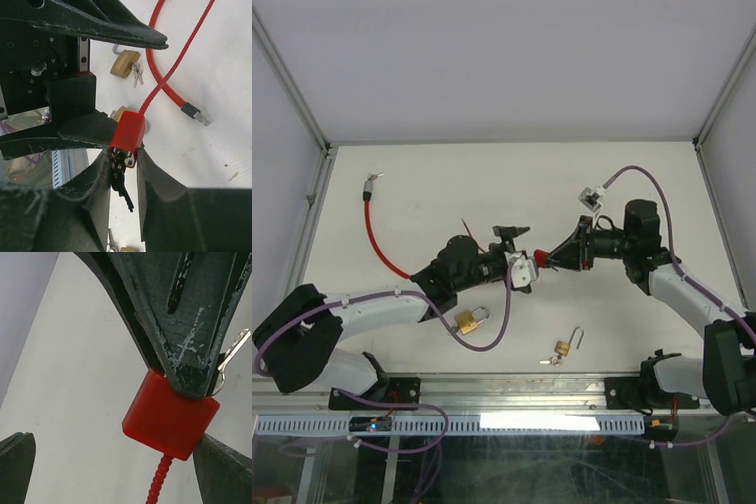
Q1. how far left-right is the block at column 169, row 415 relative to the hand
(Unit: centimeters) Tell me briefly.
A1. 2.4 cm to the right or so.

